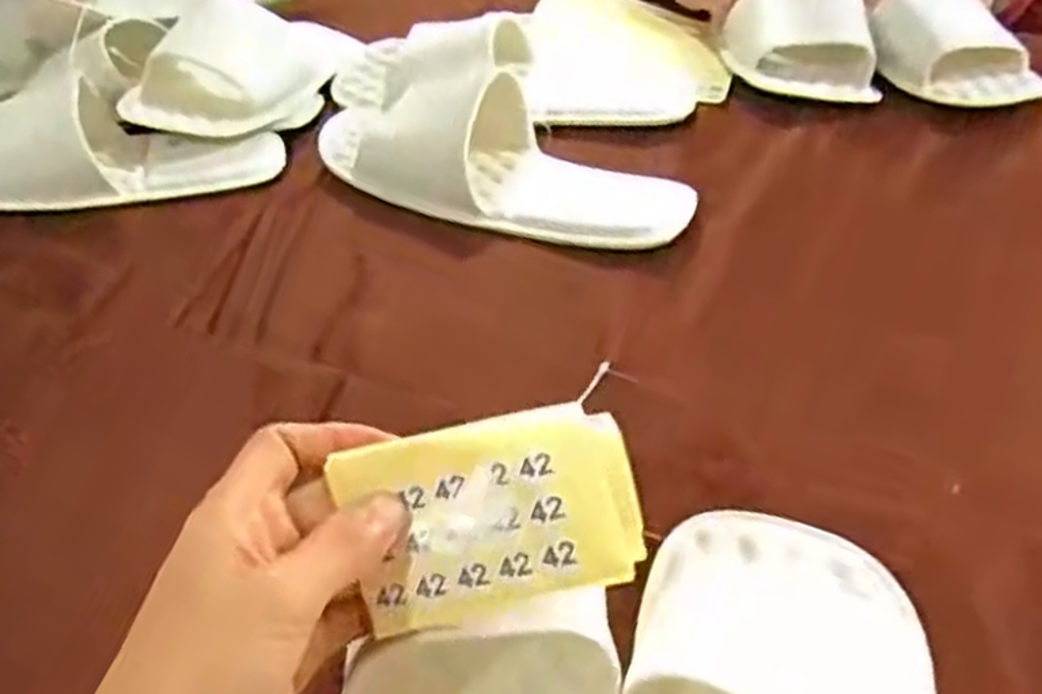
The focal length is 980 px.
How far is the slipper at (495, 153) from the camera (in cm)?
61.5
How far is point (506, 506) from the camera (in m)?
0.31
